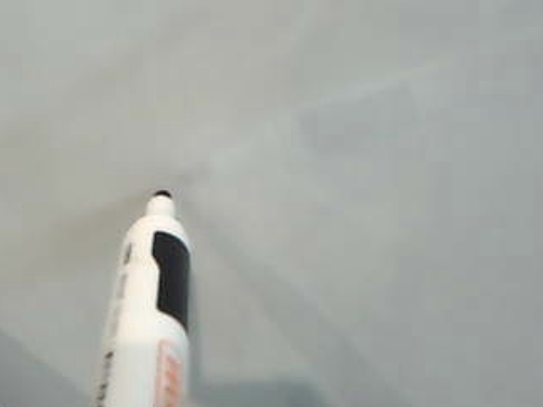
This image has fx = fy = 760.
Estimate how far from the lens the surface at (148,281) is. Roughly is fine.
Looks like 14 cm.
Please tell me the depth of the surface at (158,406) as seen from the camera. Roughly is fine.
11 cm or so.
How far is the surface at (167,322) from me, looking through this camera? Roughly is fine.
Roughly 13 cm.
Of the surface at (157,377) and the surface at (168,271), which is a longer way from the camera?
The more distant is the surface at (168,271).
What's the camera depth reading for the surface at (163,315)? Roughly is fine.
Depth: 13 cm.
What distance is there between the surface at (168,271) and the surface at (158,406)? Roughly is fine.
The distance is about 4 cm.
